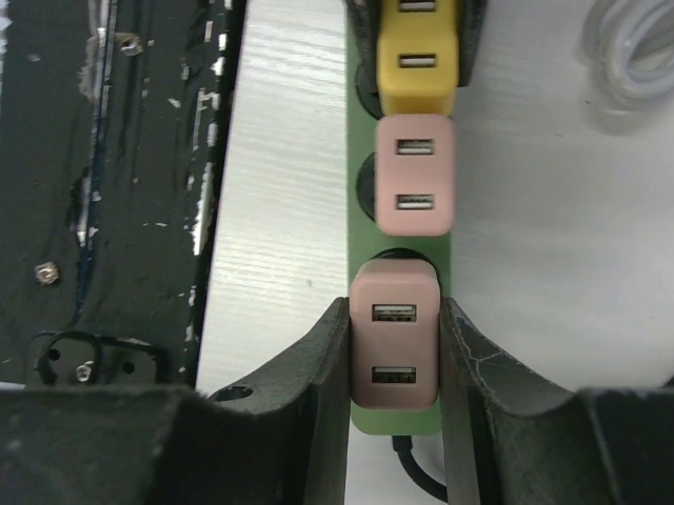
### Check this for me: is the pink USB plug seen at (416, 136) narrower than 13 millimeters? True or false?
False

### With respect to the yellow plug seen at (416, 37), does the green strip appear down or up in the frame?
Down

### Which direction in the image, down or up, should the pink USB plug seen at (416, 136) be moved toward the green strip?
Down

